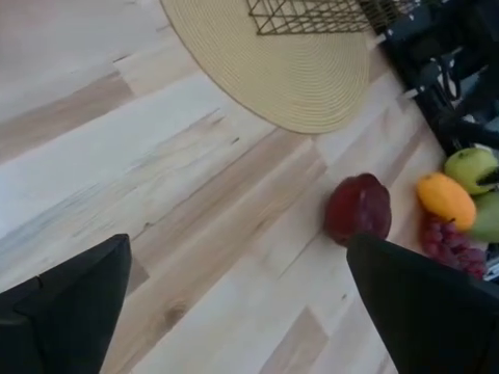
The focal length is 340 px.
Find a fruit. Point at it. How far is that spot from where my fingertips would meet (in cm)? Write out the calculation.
Where the fingertips would meet: pixel (240, 249), depth ≈ 11.0 cm
Fruit: pixel (445, 197), depth ≈ 47.4 cm
Forward = object depth − fingertip depth = 47.4 − 11.0 = 36.4 cm
Right of the fingertips ≈ 32.6 cm
Down from the fingertips ≈ -0.9 cm
Total distance = √(forward² + right² + down²) = √(36.4² + 32.6² + (-0.9)²) = 48.9 cm
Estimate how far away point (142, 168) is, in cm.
29.1
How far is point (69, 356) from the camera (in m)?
0.071
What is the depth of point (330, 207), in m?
0.377
